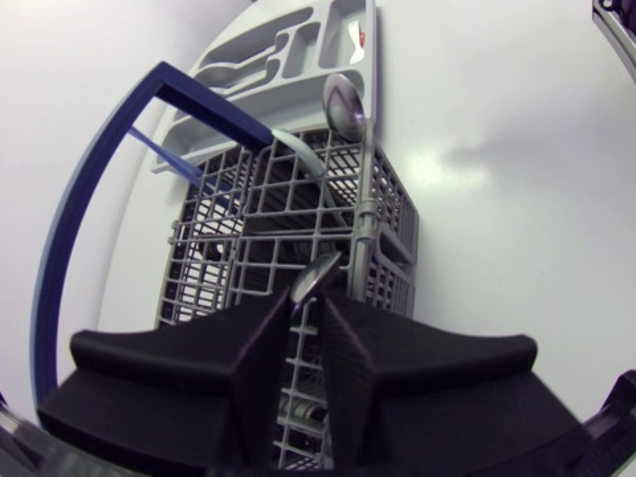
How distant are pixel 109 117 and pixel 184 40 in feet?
2.84

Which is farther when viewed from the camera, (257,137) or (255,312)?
(257,137)

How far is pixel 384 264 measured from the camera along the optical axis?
6.19 inches

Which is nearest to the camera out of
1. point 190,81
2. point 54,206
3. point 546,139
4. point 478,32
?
point 190,81

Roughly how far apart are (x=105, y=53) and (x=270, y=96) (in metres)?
0.55

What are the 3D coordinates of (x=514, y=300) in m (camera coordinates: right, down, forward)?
(0.143, 0.047, 0.182)

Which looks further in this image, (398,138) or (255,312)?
(398,138)

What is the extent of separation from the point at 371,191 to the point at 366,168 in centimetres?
1.1

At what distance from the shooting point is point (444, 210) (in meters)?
0.23

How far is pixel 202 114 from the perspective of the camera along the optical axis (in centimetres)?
14.0

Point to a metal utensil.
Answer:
(317,276)

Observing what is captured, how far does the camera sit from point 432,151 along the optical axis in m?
0.25

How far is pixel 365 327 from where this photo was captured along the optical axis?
0.215 ft

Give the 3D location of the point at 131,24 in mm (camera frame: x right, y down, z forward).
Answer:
(-495, -563, 532)

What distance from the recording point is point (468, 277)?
206mm

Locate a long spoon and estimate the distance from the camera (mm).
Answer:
(345, 98), 133 mm

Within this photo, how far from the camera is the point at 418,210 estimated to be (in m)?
0.24

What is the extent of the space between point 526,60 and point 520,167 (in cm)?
13.7

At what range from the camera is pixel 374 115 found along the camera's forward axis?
0.26 m
